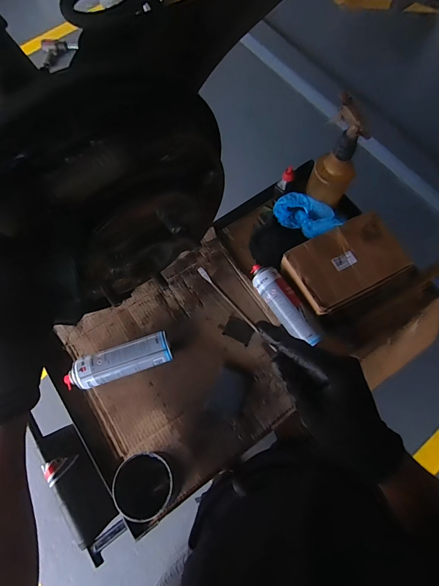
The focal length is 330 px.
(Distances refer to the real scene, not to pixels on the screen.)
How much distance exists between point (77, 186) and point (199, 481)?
59.2 centimetres

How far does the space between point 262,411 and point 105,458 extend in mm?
329

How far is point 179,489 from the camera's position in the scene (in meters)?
0.63

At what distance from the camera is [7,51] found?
430mm

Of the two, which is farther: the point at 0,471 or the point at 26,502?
the point at 26,502

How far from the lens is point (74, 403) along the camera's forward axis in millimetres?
675

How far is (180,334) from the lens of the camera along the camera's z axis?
2.421ft

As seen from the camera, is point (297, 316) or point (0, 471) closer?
point (0, 471)

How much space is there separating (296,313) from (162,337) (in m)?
0.29

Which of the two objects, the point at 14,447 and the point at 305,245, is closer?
the point at 14,447

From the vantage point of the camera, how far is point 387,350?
718mm

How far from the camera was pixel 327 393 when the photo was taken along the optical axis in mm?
329

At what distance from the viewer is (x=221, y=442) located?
662mm

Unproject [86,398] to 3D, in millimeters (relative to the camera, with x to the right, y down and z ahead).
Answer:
(-280, 222, 688)

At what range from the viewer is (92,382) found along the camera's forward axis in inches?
25.87

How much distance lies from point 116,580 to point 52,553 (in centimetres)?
26.8

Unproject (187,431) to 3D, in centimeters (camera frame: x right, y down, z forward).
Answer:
(-6.5, 28.7, 67.4)

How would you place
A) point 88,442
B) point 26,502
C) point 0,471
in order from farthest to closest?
1. point 88,442
2. point 26,502
3. point 0,471

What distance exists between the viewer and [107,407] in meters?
0.69

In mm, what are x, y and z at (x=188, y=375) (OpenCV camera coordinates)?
(-68, 181, 716)

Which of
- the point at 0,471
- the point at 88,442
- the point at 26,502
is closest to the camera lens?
the point at 0,471

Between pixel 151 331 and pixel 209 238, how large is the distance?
10.48 inches

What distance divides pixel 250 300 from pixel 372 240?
307 mm
